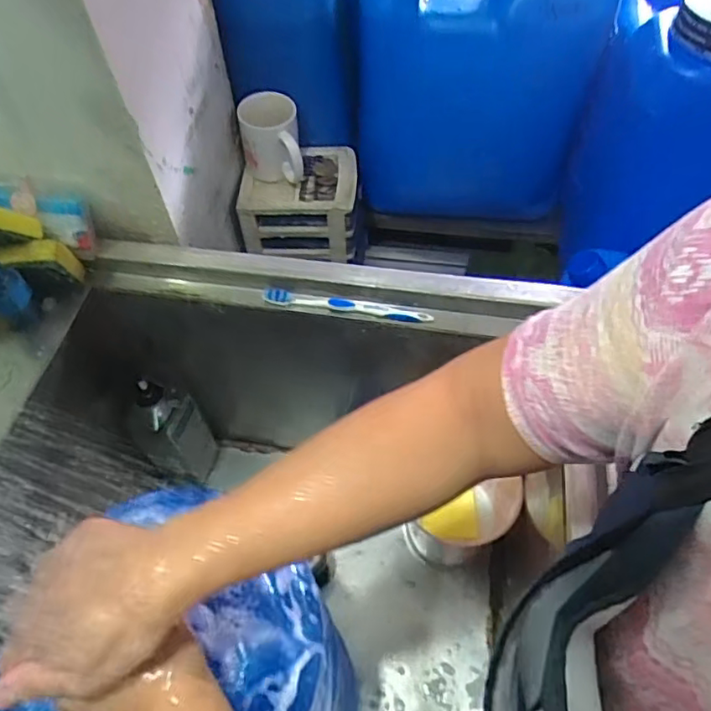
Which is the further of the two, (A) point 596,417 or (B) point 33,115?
(B) point 33,115

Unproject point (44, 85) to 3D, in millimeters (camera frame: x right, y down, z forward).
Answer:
(-285, -247, 516)

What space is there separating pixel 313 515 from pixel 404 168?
706mm

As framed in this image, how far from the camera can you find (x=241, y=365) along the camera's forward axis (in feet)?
2.696

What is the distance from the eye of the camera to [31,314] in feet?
2.034

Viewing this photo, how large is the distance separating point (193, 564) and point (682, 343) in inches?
11.02

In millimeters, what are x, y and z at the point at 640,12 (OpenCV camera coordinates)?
(373, -448, 739)

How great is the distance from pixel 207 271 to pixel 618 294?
45.6 centimetres

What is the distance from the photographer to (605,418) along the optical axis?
0.306m

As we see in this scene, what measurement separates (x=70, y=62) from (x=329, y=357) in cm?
47.7

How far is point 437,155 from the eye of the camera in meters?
0.917

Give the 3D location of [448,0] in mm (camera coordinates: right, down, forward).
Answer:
(121, -457, 722)

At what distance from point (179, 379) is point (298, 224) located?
0.275 meters

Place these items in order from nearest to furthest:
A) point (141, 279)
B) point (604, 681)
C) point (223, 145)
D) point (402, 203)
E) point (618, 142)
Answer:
point (604, 681) → point (141, 279) → point (223, 145) → point (618, 142) → point (402, 203)

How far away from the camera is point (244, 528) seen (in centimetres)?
35.5

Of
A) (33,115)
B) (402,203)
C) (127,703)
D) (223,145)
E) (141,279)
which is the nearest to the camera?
(127,703)

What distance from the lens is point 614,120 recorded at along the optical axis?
0.819m

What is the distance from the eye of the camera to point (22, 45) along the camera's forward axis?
0.483 m

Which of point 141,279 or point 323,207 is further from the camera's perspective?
point 323,207

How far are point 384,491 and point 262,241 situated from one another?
57.4 centimetres

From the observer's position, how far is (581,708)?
258 millimetres

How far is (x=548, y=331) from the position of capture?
324 millimetres

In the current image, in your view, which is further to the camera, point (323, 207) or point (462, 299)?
point (323, 207)
